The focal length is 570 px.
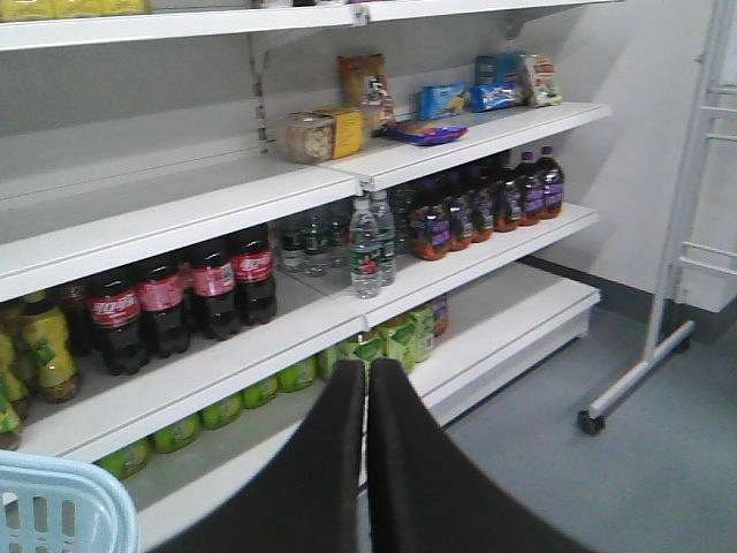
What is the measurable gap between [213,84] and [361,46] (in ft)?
1.336

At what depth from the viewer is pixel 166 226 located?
878mm

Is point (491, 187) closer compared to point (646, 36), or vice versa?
point (491, 187)

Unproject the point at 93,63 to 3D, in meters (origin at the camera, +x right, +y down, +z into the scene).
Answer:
(-0.488, -0.352, 1.036)

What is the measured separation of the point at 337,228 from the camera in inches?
53.66

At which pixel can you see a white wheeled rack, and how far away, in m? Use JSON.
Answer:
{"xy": [660, 295], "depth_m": 1.479}

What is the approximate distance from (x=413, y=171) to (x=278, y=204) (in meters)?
0.303

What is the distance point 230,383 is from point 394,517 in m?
0.997

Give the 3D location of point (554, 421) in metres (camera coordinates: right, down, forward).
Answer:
(0.490, 0.420, 1.483)

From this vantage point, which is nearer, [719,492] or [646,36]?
[719,492]

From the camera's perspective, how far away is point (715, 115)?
1260mm

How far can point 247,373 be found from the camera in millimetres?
1033

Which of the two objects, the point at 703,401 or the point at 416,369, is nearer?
the point at 416,369

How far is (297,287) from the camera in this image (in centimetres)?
131.8

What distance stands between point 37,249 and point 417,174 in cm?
67.2

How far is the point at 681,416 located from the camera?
1.477m

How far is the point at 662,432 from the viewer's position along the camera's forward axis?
1427mm

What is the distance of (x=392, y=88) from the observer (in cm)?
152.0
